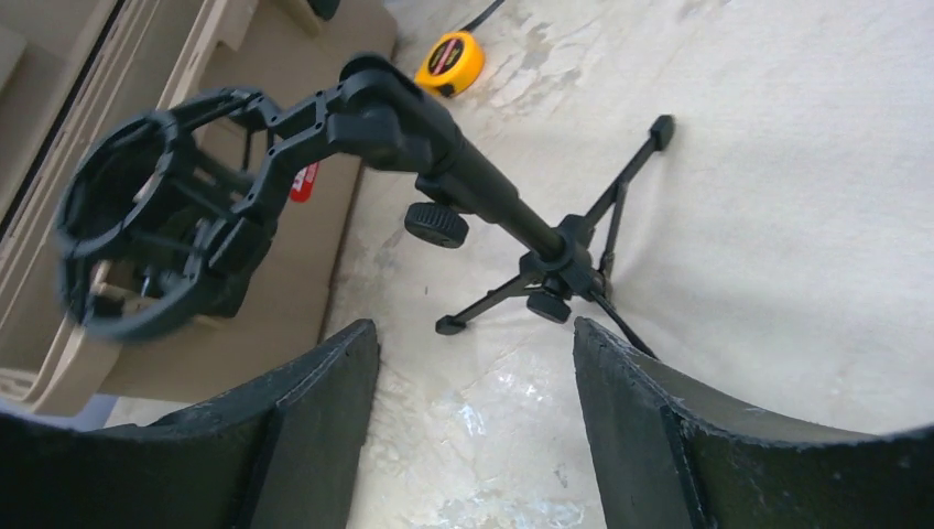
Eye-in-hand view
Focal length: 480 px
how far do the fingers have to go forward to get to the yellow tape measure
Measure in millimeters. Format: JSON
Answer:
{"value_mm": 325}
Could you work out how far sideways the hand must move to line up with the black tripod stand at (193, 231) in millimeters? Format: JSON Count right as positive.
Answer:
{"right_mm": -75}
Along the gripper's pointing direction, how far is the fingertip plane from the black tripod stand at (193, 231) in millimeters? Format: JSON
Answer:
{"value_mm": 14}
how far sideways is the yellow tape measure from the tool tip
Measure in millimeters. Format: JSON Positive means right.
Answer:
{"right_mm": -18}
